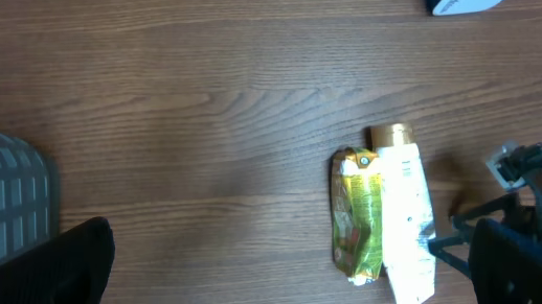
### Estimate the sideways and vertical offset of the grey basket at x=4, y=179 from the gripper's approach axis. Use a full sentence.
The gripper should go 23.6 cm to the left and 9.9 cm down.

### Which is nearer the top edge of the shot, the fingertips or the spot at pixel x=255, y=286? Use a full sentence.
The fingertips are nearer the top of the shot than the spot at pixel x=255, y=286.

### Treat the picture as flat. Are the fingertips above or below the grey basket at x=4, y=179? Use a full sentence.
The fingertips appear below the grey basket at x=4, y=179 in the picture.

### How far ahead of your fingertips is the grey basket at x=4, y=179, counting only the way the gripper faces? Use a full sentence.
Projected onto the approach axis, the distance from the fingertips to the grey basket at x=4, y=179 comes to 15.9 cm.

